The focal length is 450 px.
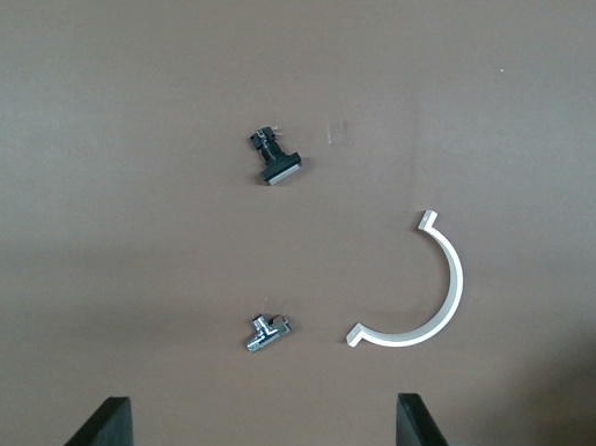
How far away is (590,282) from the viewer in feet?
1.894

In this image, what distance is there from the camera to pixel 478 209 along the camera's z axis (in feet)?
1.848

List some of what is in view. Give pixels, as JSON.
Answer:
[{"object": "white C-shaped ring", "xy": [454, 290]}]

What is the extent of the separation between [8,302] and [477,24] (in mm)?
668

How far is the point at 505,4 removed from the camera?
545mm

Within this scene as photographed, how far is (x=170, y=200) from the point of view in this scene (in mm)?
547

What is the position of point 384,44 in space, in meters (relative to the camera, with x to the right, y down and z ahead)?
(0.104, -0.214, 0.542)

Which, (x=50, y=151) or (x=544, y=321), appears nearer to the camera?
(x=50, y=151)

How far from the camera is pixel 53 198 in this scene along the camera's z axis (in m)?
0.541

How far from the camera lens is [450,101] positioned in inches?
21.69

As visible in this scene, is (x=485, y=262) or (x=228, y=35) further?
(x=485, y=262)

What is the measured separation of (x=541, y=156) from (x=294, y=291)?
13.84 inches

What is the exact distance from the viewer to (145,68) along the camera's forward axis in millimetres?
533

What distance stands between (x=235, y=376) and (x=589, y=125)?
1.792ft

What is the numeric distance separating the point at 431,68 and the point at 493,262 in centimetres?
25.5

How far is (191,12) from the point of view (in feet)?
1.740

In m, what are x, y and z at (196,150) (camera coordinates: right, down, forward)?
(-0.123, -0.087, 0.543)
